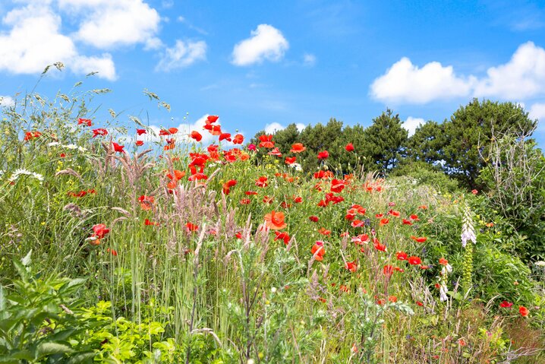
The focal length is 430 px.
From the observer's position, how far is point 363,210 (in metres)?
4.53

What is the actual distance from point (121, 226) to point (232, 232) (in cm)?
139

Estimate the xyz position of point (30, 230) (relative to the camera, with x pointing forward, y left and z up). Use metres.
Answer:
(3.18, 1.80, -0.36)

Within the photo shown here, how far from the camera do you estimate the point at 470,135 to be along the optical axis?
23.4m

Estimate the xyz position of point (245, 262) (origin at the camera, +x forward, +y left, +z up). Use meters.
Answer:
(1.78, 0.11, -0.33)

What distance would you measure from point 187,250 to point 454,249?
4.00 meters

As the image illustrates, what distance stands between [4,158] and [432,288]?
4805 millimetres

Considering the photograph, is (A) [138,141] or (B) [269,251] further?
(A) [138,141]

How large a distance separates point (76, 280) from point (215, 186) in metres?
3.70

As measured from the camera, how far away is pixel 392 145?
26.3 meters

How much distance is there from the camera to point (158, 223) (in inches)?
118

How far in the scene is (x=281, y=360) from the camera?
5.73 ft

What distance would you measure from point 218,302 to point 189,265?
59 centimetres

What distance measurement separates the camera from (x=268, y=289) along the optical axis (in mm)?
3246

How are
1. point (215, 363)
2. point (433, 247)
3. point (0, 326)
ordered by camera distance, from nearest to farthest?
point (0, 326)
point (215, 363)
point (433, 247)

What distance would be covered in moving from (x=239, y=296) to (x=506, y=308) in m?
3.45

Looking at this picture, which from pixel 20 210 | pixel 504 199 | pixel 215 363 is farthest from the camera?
pixel 504 199

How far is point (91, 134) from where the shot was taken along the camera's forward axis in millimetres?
5613

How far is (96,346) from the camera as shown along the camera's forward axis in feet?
7.59

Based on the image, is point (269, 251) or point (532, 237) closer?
point (269, 251)

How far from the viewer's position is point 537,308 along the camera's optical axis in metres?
4.71

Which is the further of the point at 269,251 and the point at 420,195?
the point at 420,195

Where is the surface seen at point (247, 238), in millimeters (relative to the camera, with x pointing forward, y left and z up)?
(2150, 128, -282)
